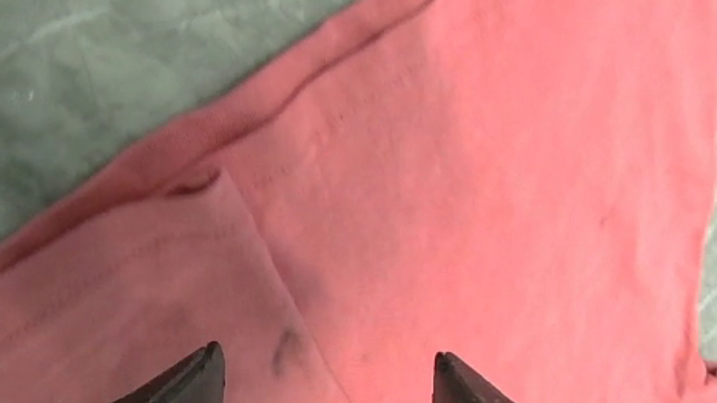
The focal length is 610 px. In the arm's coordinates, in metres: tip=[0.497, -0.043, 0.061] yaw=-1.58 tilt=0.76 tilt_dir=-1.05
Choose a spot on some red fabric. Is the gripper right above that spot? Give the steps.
Red fabric: at (471, 170)
Where the gripper would land: (239, 293)
Gap right in the image ≈ 0.095 m
Gap up in the image ≈ 0.019 m
Image right, in the arm's axes = (cos(yaw), sin(yaw)) = (cos(-1.58), sin(-1.58)) = (-0.009, -1.000)
Image up, in the arm's axes = (-sin(yaw), cos(yaw)) = (1.000, -0.009)
Move = gap right × image right + gap up × image up = 0.095 × (-0.009, -1.000) + 0.019 × (1.000, -0.009) = (0.018, -0.095) m
Goal = tip + move = (0.497, -0.043) + (0.018, -0.095) = (0.515, -0.138) m
Distance to move = √(0.018² + (-0.095)²) = 0.097 m
Lined up (within 0.02 m)? 0.097 ≥ 0.02, so no
